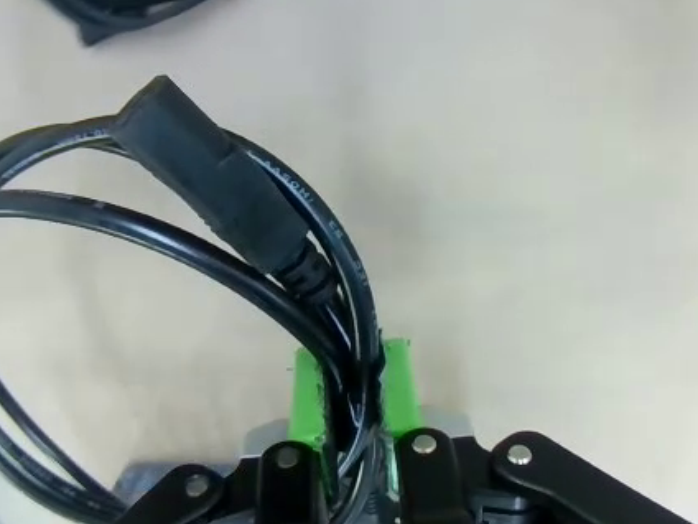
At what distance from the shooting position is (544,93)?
0.239 meters

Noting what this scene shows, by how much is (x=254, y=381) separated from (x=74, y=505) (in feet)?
0.543

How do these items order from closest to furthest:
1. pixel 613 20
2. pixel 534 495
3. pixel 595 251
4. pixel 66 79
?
1. pixel 534 495
2. pixel 613 20
3. pixel 66 79
4. pixel 595 251

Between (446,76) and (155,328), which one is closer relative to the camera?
(446,76)

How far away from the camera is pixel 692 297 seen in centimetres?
28.1

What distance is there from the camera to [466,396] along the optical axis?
31.4 cm

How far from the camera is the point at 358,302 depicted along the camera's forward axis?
13.4 centimetres

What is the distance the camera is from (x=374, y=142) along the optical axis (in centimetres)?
25.4

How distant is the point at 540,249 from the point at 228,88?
0.161m

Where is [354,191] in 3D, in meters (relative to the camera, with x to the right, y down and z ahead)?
(0.003, -0.031, 0.264)

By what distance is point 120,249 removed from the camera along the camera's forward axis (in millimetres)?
284

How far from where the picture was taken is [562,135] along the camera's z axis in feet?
0.812

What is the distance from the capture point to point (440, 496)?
0.304 feet

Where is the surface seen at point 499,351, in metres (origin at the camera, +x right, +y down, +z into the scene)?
(0.077, 0.047, 0.300)

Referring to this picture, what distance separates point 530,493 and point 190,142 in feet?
0.287

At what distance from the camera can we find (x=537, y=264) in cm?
27.6

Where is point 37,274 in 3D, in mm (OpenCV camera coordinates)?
(-169, 8, 294)

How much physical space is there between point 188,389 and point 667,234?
0.266 metres

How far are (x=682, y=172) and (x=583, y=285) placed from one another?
0.244 ft

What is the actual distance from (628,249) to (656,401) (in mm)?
106

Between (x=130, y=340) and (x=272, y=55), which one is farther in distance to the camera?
(x=130, y=340)

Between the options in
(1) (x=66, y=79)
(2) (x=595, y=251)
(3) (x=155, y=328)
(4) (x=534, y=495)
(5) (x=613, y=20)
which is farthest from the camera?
(3) (x=155, y=328)
